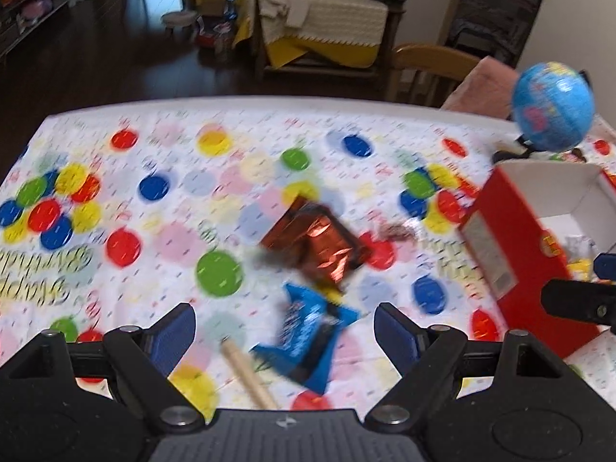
Is it false or true that the blue globe lies on the side of the orange foil snack packet at (311, 239) opposite the right? false
In the camera's image, would moving the orange foil snack packet at (311, 239) straight to the left head it toward the blue globe? no
